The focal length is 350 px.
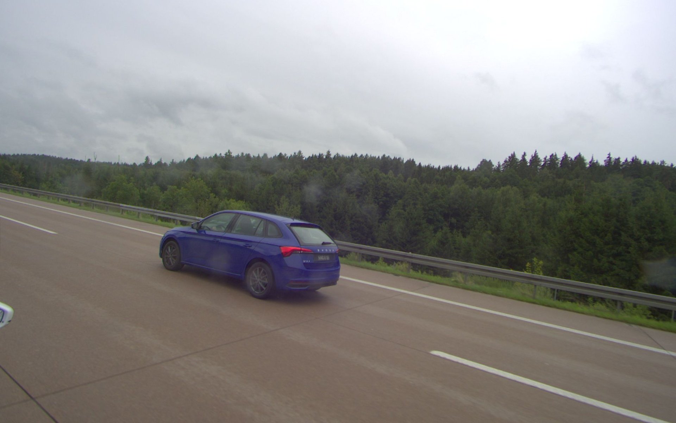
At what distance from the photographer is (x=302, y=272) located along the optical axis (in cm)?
559

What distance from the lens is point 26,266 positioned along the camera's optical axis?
6134mm

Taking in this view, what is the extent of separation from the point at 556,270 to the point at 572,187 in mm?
10984

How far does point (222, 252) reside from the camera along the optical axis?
661cm

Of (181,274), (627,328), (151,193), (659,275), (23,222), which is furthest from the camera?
(151,193)

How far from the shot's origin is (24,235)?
9.45m

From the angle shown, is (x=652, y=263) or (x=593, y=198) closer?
(x=652, y=263)

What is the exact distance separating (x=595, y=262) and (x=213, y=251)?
141ft

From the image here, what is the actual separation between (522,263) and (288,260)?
50.3 m

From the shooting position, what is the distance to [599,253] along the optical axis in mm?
37538

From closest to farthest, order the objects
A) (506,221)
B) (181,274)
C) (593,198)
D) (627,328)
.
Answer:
1. (181,274)
2. (627,328)
3. (593,198)
4. (506,221)

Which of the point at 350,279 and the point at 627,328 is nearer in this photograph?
the point at 350,279

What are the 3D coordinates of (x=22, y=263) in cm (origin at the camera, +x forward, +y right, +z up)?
(633, -579, -74)

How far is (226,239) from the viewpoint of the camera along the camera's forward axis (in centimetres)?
665

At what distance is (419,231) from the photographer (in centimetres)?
6006

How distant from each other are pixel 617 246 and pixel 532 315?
37.1 meters

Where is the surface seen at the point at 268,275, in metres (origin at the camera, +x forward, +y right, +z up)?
(5.97, -1.22, -0.90)

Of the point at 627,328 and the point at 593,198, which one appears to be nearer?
the point at 627,328

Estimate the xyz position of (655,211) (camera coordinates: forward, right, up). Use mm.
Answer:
(33505, 30485, 862)

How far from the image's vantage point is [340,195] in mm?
59867

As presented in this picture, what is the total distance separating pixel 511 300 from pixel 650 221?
115 feet

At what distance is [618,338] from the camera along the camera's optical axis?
677 cm

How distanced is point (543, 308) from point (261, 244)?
7.61 metres
